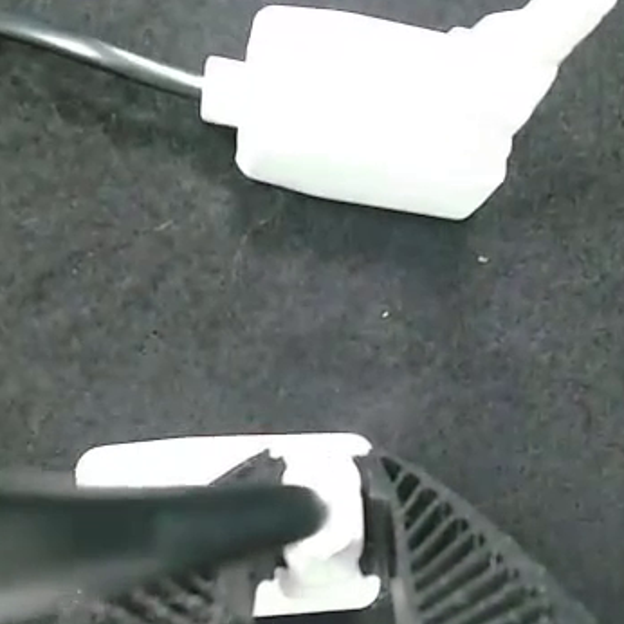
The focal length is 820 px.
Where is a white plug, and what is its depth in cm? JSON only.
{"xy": [354, 109], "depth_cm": 14.6}
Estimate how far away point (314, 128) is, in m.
0.15
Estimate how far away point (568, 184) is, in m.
0.18
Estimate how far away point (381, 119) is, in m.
0.15
